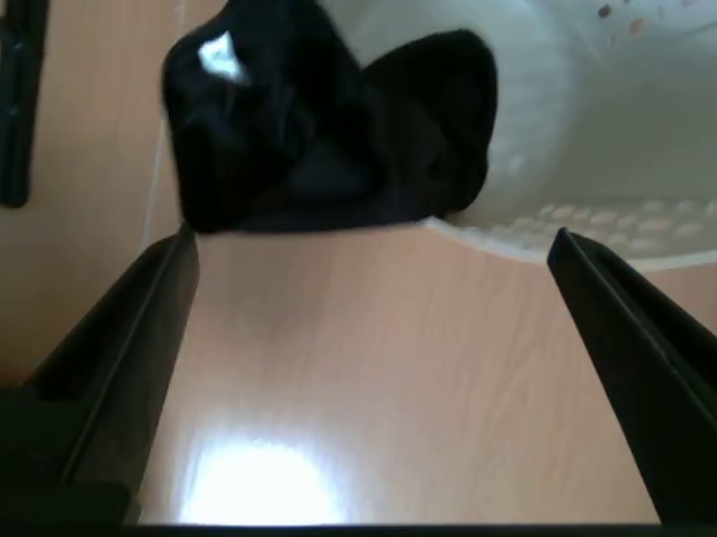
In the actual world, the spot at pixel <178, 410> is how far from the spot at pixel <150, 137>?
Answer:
about 0.35 meters
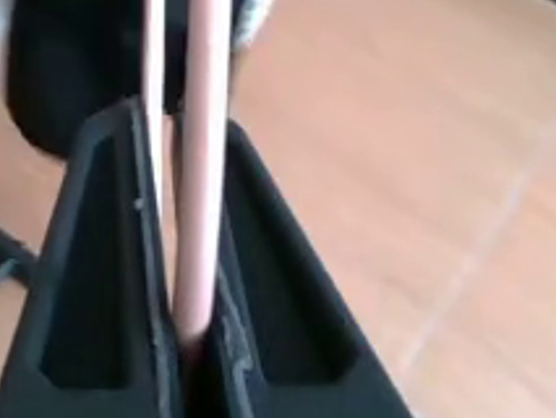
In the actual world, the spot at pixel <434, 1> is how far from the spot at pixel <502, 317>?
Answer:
about 0.59 meters
